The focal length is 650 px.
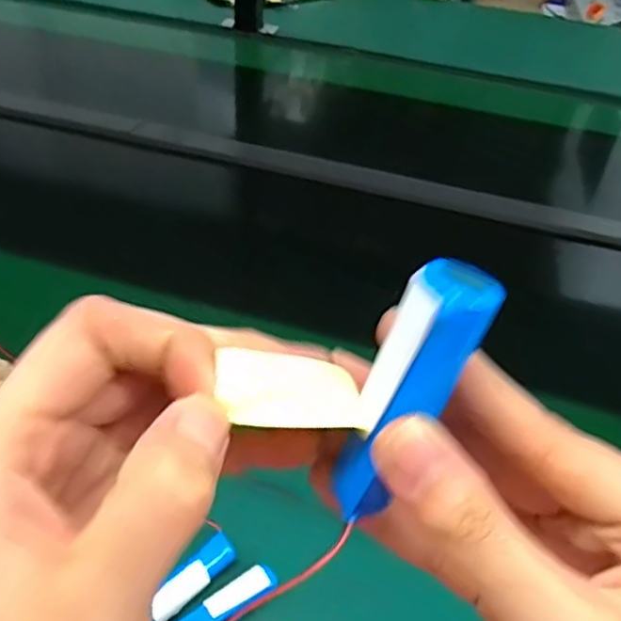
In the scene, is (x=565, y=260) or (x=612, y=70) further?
(x=565, y=260)

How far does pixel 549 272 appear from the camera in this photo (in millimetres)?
1965

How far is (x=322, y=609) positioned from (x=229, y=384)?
0.300 m

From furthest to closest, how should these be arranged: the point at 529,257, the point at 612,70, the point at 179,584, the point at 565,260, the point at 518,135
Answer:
the point at 518,135, the point at 565,260, the point at 529,257, the point at 612,70, the point at 179,584

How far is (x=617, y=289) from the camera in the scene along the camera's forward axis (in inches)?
74.51

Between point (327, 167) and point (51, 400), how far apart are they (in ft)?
3.041

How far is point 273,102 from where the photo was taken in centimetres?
206.7

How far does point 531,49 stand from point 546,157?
892mm

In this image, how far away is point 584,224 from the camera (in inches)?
38.27

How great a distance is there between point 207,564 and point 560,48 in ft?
5.127

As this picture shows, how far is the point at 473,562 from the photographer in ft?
0.469

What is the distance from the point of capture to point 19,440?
147 mm

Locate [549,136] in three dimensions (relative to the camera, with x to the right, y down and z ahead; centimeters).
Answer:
(86.9, -63.0, 237.1)

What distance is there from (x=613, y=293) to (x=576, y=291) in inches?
3.86

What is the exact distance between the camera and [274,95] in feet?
6.758

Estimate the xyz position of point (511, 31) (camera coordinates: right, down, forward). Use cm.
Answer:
(48.2, -67.0, 156.8)

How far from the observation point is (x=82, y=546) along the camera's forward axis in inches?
5.22

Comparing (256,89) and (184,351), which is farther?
(256,89)

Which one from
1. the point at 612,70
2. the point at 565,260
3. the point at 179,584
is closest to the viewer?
the point at 179,584

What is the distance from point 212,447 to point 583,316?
1822 mm

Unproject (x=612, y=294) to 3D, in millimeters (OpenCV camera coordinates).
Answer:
(874, -45, 1895)

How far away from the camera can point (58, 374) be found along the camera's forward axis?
0.154 meters

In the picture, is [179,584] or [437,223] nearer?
[179,584]
